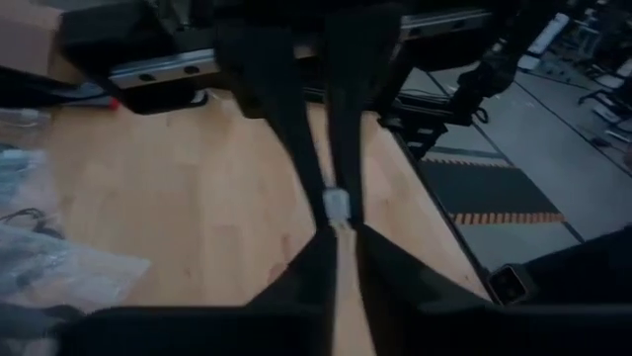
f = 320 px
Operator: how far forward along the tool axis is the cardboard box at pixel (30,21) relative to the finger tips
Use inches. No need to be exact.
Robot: approx. 11 in
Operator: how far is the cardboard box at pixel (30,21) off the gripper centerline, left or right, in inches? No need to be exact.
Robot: 13 in left
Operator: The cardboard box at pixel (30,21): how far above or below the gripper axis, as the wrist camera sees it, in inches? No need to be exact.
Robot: 4 in up
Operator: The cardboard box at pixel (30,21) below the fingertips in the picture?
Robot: no
